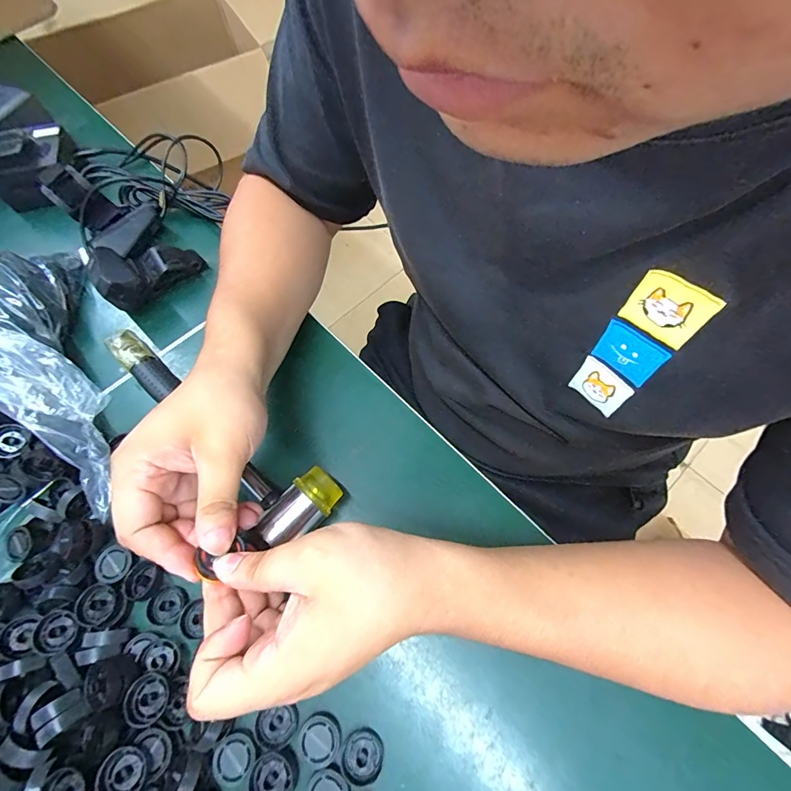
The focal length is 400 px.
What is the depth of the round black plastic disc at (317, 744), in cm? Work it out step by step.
Opposite edges: (319, 711), (319, 768)
True size ≈ 3.4 cm
Size in the image = 768 - 711 = 57 px
Distance from the camera = focal length × true size / size in the image = 400 × 3.4 / 57 = 23.9 cm
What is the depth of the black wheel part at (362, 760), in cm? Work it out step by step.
Opposite edges: (363, 727), (363, 786)
True size ≈ 3.6 cm
Size in the image = 786 - 727 = 59 px
Distance from the camera = focal length × true size / size in the image = 400 × 3.6 / 59 = 24.4 cm
